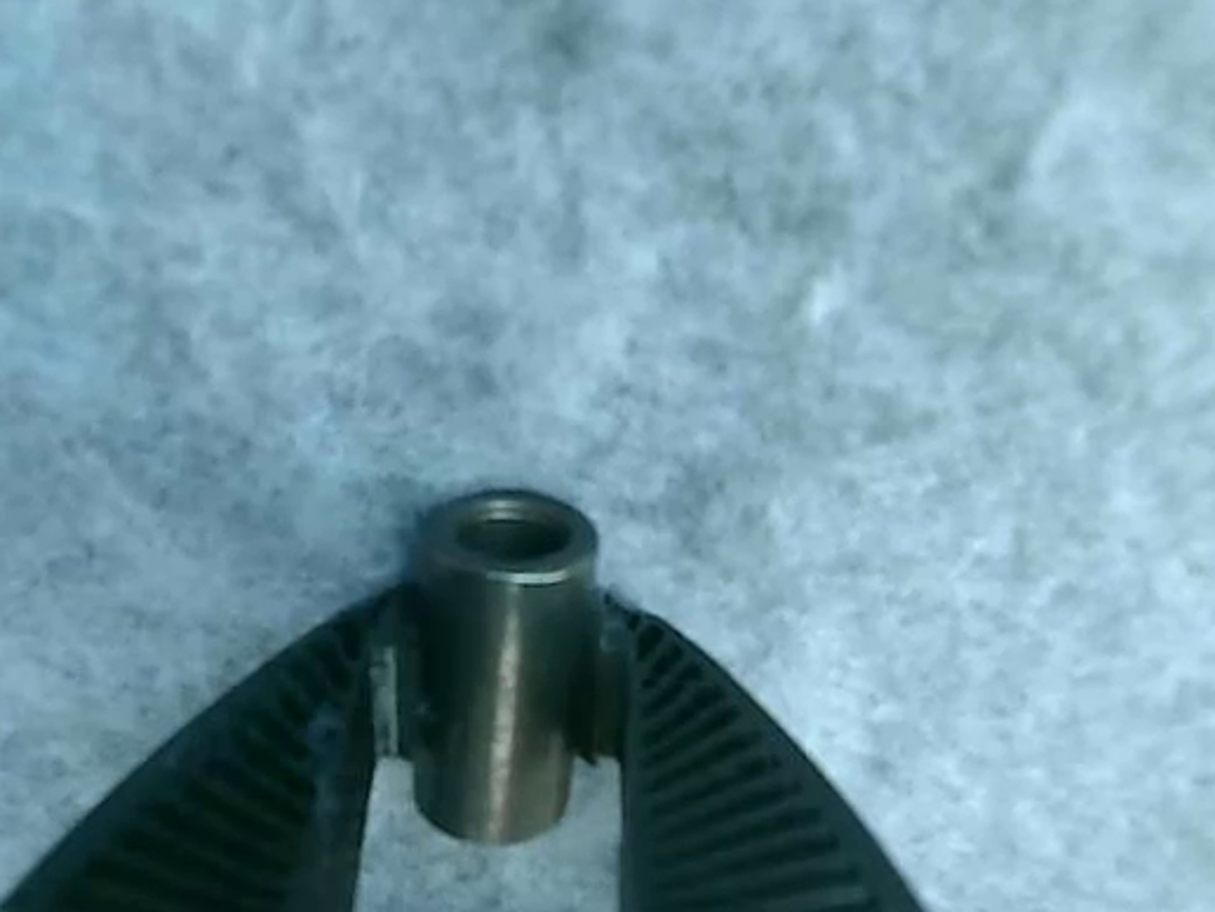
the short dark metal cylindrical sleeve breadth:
1.7 cm.
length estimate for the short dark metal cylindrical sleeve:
3.8 cm.
